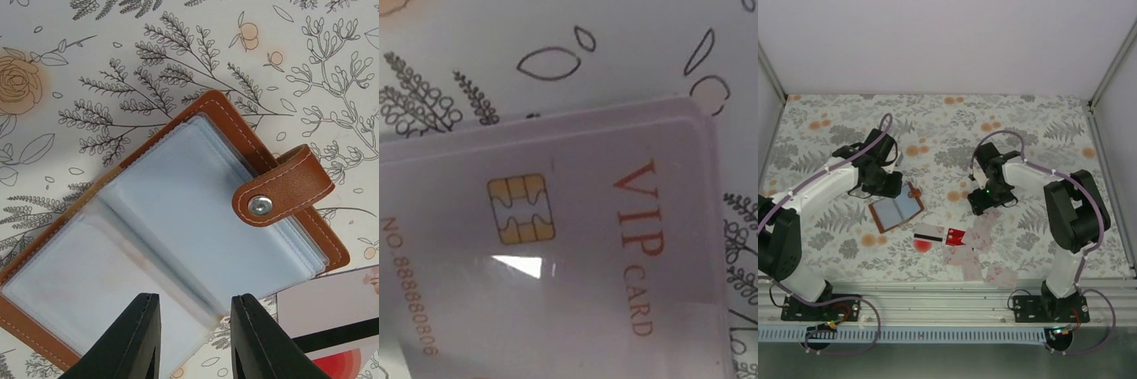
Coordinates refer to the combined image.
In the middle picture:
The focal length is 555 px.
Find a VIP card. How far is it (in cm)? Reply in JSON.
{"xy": [576, 278], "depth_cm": 9.1}
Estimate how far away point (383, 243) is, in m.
0.092
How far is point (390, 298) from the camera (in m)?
0.096
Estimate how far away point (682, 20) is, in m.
0.076
